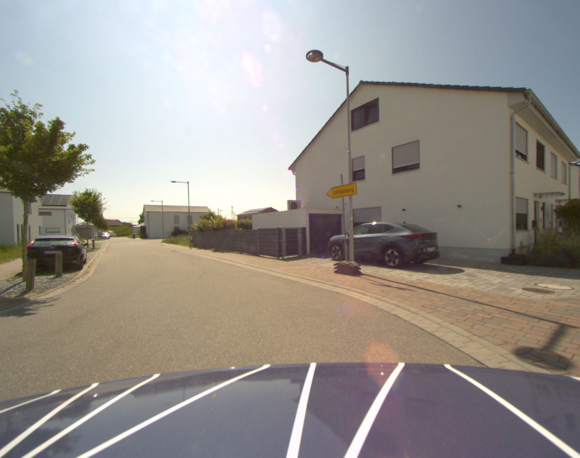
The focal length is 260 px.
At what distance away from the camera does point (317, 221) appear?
14.1 metres

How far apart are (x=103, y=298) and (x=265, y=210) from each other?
72.5 m

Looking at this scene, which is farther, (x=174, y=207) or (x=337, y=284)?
(x=174, y=207)

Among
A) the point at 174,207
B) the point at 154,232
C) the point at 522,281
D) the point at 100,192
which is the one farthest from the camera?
the point at 174,207

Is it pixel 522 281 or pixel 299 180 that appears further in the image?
pixel 299 180

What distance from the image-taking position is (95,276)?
11270 mm

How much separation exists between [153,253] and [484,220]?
21.4 meters

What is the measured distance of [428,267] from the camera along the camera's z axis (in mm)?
9119

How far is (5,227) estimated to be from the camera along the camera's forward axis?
1202 inches

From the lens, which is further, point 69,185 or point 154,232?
point 154,232

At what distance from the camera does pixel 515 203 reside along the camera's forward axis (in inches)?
352

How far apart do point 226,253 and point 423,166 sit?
12.7 m

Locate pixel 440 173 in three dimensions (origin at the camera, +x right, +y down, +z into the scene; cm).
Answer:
(636, -232, 1047)

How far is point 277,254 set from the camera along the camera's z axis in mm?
12492

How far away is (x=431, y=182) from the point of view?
35.4ft

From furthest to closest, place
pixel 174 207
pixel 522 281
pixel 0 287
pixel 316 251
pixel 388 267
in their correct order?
pixel 174 207 → pixel 316 251 → pixel 0 287 → pixel 388 267 → pixel 522 281

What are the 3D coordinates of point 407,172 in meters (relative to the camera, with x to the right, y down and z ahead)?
(5.53, -2.64, 11.80)

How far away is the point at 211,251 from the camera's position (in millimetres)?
20390

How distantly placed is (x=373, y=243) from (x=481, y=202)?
450cm

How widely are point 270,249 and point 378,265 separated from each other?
5425 mm

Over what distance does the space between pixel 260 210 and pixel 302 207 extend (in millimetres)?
61195

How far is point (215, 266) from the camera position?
39.8 feet

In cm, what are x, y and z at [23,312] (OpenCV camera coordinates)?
(-603, 191, 655)
